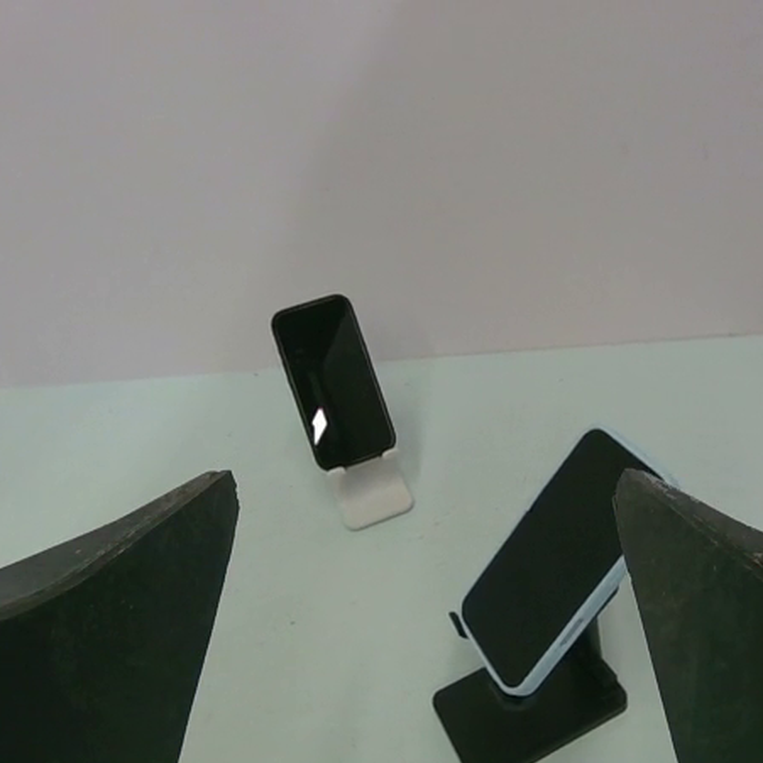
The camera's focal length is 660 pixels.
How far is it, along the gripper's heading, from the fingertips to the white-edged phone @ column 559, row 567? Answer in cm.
8.0 cm
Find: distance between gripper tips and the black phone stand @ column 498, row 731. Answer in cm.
32.8 cm
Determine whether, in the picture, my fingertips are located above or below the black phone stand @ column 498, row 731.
Above
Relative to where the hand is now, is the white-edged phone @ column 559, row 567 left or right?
Right
